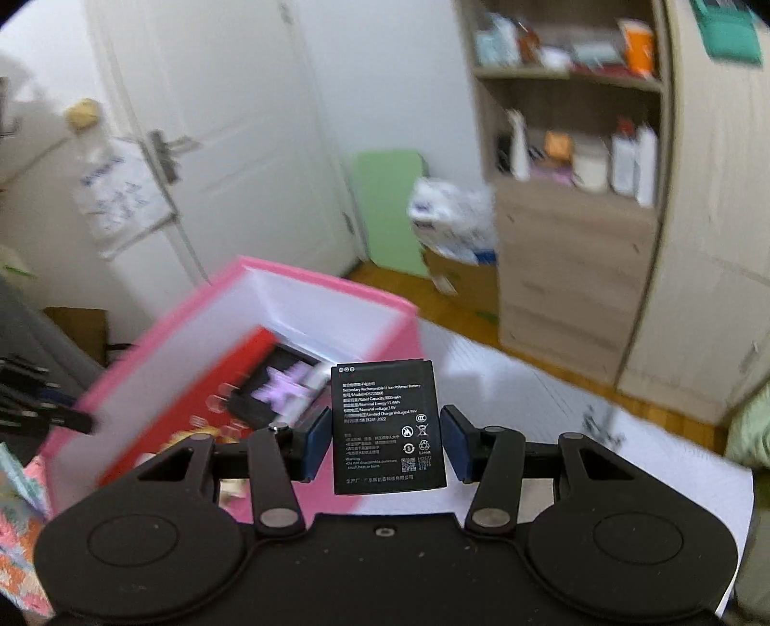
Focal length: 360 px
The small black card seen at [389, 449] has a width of 3.6 cm.
